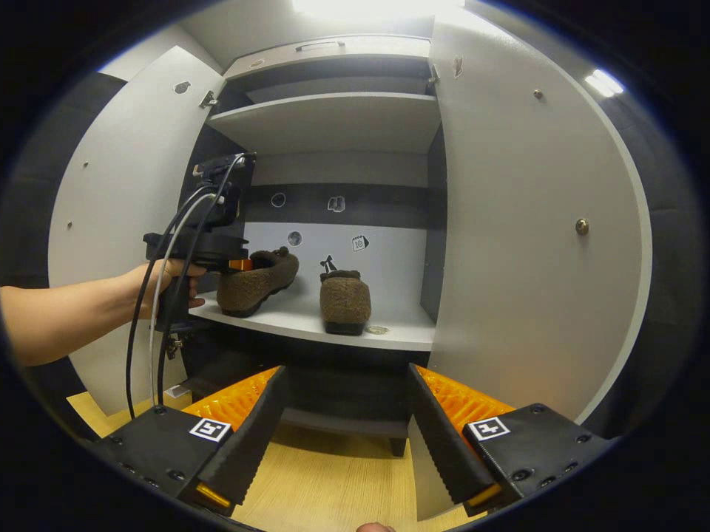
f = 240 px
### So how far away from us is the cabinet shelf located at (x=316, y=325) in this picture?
0.349 m from the camera.

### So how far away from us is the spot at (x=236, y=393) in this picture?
0.095 m from the camera.

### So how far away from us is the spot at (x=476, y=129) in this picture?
0.186 m from the camera.

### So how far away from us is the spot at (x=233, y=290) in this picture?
0.341 m from the camera.

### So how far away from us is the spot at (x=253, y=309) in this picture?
0.365 m from the camera.

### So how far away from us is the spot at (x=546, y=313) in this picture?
0.099 m from the camera.

